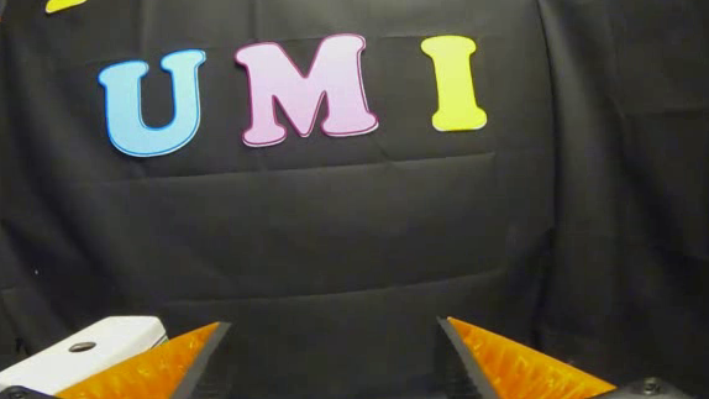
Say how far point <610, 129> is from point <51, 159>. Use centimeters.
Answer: Estimated: 148.8 centimeters.
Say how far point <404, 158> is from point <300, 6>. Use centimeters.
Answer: Estimated: 56.8 centimeters.
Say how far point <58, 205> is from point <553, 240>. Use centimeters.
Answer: Estimated: 138.4 centimeters.
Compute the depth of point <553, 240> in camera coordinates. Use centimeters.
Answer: Estimated at 104.2 centimeters.
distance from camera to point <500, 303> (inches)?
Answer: Close to 41.4 inches.
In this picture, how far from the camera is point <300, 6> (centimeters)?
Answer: Its depth is about 100.2 centimeters.
